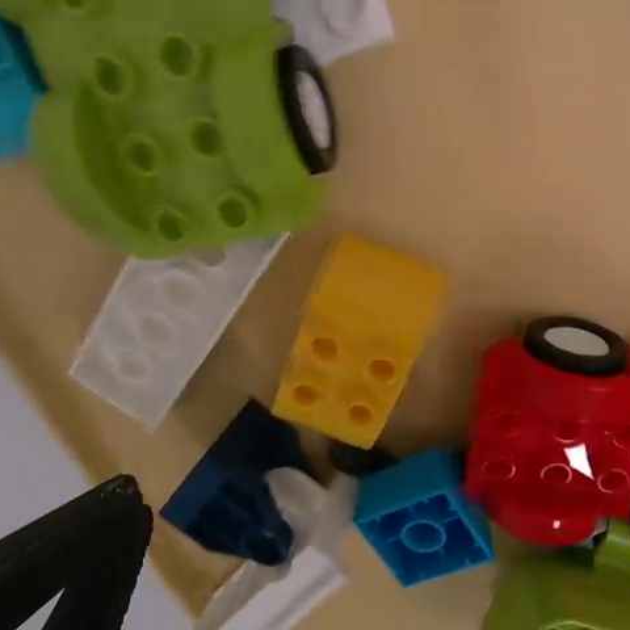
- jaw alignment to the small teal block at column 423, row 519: 1.1 cm right, 4.5 cm down.
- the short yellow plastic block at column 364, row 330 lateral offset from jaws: 0.6 cm left.
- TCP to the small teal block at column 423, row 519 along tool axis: 3.8 cm.
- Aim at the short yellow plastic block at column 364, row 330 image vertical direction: Up.
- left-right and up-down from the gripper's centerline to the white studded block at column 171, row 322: 6.3 cm left, 0.6 cm up.
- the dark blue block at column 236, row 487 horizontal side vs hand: Left.
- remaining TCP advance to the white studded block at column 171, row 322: 6.4 cm.
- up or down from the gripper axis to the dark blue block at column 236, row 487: Down.
